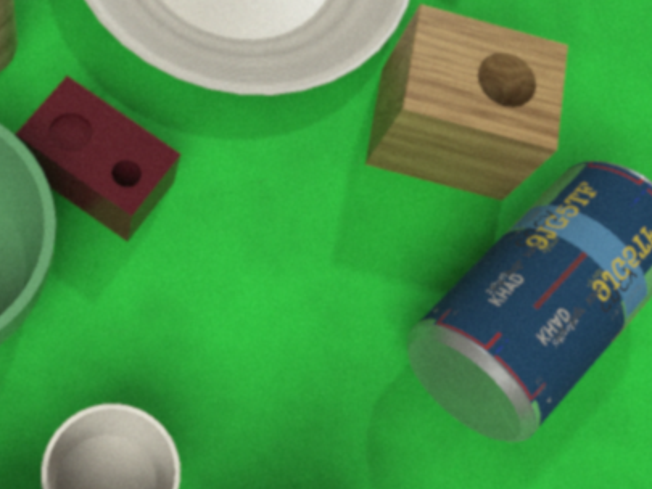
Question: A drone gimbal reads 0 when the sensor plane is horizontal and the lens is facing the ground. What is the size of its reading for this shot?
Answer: 25 deg

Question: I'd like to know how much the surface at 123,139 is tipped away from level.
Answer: 0 deg

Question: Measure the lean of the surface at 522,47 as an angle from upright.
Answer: 89 deg

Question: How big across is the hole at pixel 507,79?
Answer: 28 mm

